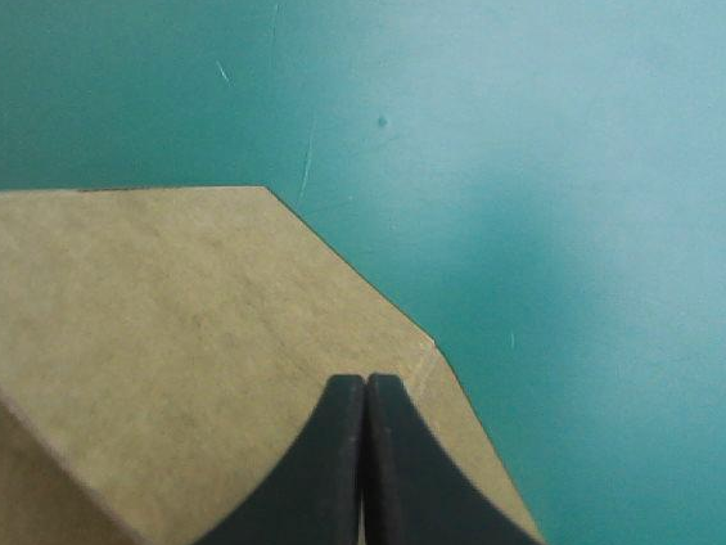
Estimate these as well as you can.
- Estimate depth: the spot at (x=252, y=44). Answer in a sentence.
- The camera is separated from the spot at (x=252, y=44) by 26.9 centimetres.
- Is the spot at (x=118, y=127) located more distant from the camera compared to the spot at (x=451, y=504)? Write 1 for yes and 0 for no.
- 1
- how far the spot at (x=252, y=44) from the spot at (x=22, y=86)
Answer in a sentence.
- The distance separating the spot at (x=252, y=44) and the spot at (x=22, y=86) is roughly 11.6 centimetres.
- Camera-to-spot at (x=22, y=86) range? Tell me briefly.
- The depth of the spot at (x=22, y=86) is 29.7 centimetres.
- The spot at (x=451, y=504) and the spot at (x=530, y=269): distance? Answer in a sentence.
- A straight line from the spot at (x=451, y=504) to the spot at (x=530, y=269) would be 18.7 centimetres long.
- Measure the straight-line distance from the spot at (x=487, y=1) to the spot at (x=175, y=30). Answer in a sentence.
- The distance from the spot at (x=487, y=1) to the spot at (x=175, y=30) is 13.4 centimetres.
